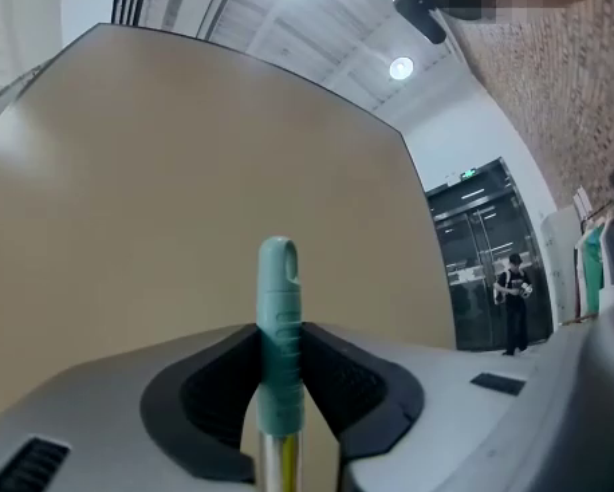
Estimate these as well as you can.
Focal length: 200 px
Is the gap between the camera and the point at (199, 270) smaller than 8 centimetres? No
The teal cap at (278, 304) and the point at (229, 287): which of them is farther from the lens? The point at (229, 287)
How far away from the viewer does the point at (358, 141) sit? About 40.6 centimetres
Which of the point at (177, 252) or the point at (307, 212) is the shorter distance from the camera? The point at (177, 252)
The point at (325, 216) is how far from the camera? About 28.8 centimetres
